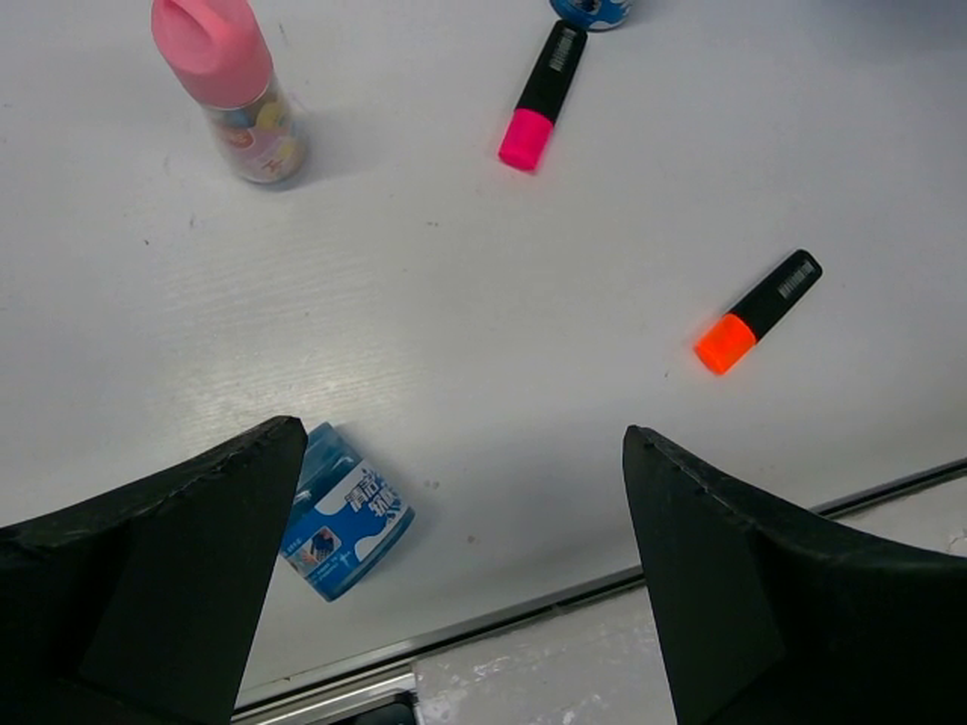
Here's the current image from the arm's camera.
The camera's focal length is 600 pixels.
With respect to the gripper, is the pink-capped bottle located at (209, 41) located on the left or on the right? The pink-capped bottle located at (209, 41)? left.
Measure the sideways offset of the blue jar located at (348, 517) from the jaws. (Unit: cm) Just about 6.0 centimeters left.
Question for the scene: gripper goes 10 centimeters ahead in its facing direction — is the pink-capped bottle located at (209, 41) still beyond it? Return a boolean. True
lateral delta fingertips to the highlighter located at (744, 325)
(Unit: cm) About 17.0 centimeters right.
What advance is still needed to bring the fingertips level with the blue jar located at (348, 517) (cm)? Still 4.4 centimeters.
